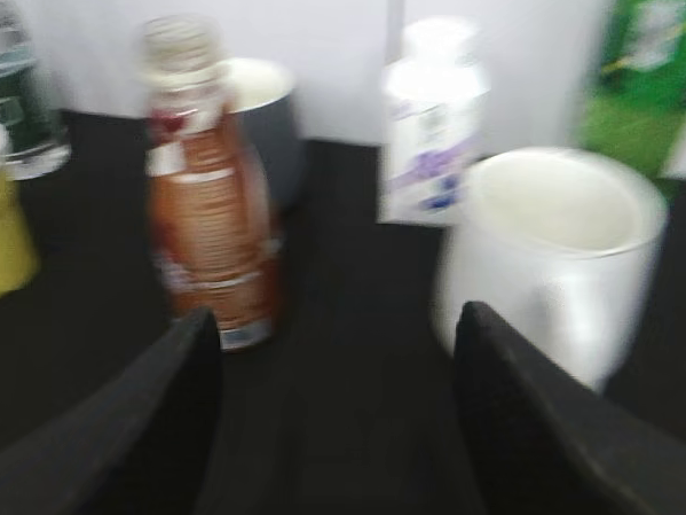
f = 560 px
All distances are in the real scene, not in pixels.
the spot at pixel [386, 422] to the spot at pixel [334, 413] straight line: 0.03 m
